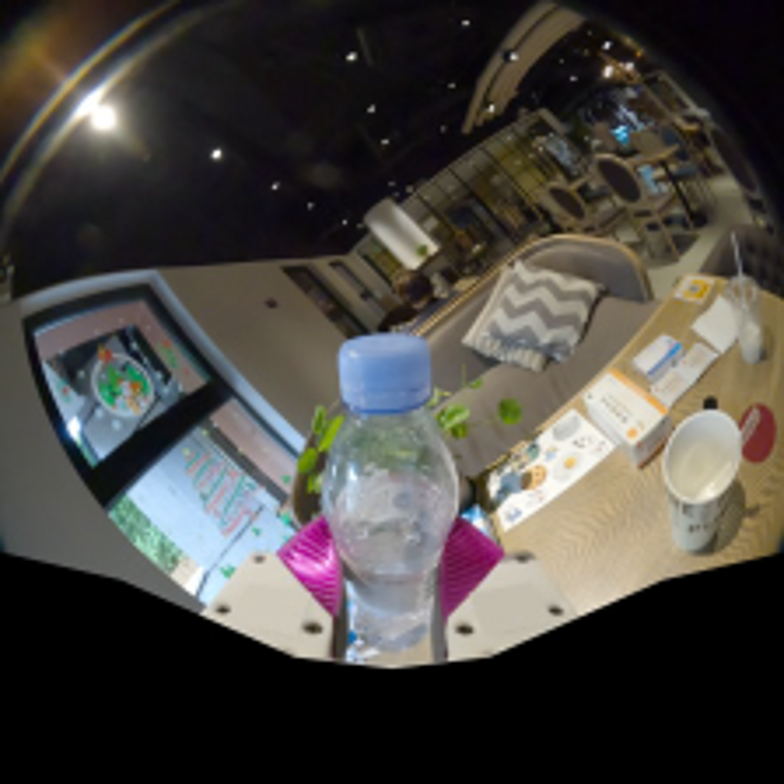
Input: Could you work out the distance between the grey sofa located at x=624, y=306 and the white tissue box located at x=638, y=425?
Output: approx 88.1 centimeters
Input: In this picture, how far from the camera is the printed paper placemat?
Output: Maybe 42.7 centimeters.
